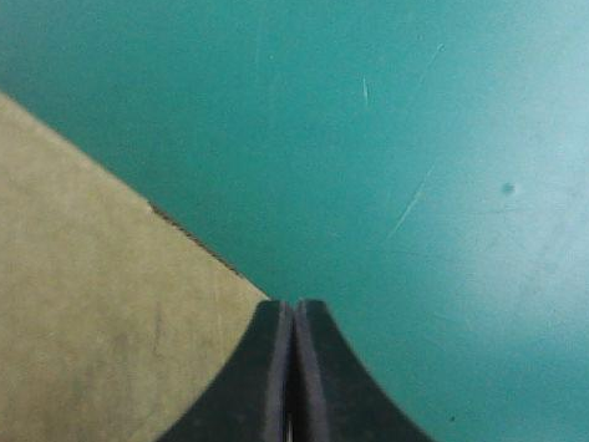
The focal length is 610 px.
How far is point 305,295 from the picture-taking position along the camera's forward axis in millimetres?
264

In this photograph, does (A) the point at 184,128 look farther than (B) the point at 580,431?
Yes

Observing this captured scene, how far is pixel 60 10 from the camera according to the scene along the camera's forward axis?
36.8cm

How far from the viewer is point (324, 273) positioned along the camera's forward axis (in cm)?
26.2

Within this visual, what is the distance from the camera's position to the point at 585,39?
22.6cm

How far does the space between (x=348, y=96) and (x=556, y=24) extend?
0.086m

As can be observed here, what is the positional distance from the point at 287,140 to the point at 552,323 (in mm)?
132

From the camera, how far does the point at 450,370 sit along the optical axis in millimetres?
234

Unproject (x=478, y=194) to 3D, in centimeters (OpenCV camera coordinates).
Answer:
(7.0, -1.0, 23.7)

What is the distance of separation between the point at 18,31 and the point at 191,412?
1.217 feet

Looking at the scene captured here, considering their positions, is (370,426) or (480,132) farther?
(480,132)

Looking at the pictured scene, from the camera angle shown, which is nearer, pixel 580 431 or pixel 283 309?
pixel 283 309

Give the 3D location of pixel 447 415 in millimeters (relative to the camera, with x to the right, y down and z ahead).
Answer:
(56, 71, 232)

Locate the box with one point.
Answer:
(51, 325)

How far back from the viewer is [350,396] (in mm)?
86

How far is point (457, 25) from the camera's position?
0.249 metres

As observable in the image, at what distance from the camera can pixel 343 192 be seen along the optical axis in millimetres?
262

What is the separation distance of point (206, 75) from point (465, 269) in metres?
0.159
